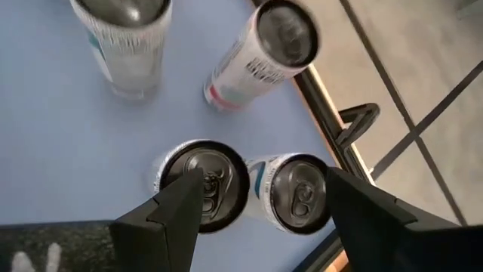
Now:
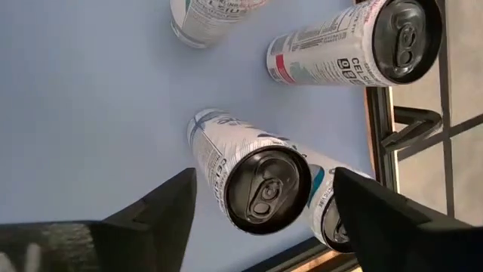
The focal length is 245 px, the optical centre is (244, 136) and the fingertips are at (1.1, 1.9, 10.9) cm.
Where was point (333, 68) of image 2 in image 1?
[246, 75]
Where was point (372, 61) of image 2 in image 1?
[267, 55]
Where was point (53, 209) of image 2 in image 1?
out of view
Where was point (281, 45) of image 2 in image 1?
[210, 78]
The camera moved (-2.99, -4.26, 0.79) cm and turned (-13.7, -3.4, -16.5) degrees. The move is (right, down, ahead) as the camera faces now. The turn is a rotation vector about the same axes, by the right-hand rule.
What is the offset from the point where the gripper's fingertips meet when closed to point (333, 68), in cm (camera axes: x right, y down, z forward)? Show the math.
Same point in image 1: (246, 75)
Lens distortion: small
Without the rotation = (246, 75) rotated by (13.7, 3.4, 16.5) degrees = (289, 14)
Shift in y = 14 − 68 = -54 px
Pixels from centre = 14 − 136 = -122 px
Depth = (focal length × move down − pixels from centre × move ahead) ÷ shift = (245 × (-4.26) − (-122) × 0.79) ÷ (-54) = (-1043.7 − (-96.38)) ÷ (-54) = -947.32 ÷ (-54) = 17.5 cm
Right of the camera = (x − centre x) × depth ÷ focal length = (333 − 244) × 17.5 ÷ 245 = 6.4 cm
Down from the camera = (y − centre y) × depth ÷ focal length = (68 − 136) × 17.5 ÷ 245 = -4.9 cm
From the fingertips = (right, down, depth) − fingertips = (6.4, -4.9, 17.5) − (1.1, 1.9, 10.9) = (5.3, -6.8, 6.6) cm
Between the fingers? no
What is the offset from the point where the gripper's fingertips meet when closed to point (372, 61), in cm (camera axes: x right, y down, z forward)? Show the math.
Same point in image 1: (267, 55)
Lens distortion: small
Without the rotation = (267, 55) rotated by (13.7, 3.4, 16.5) degrees = (319, -4)
Shift in y = -4 − 61 = -65 px
Pixels from centre = -4 − 136 = -140 px
Depth = (focal length × move down − pixels from centre × move ahead) ÷ shift = (245 × (-4.26) − (-140) × 0.79) ÷ (-65) = (-1043.7 − (-110.6)) ÷ (-65) = -933.1 ÷ (-65) = 14.4 cm
Right of the camera = (x − centre x) × depth ÷ focal length = (372 − 244) × 14.4 ÷ 245 = 7.5 cm
Down from the camera = (y − centre y) × depth ÷ focal length = (61 − 136) × 14.4 ÷ 245 = -4.4 cm
From the fingertips = (right, down, depth) − fingertips = (7.5, -4.4, 14.4) − (1.1, 1.9, 10.9) = (6.4, -6.3, 3.5) cm
Between the fingers? no
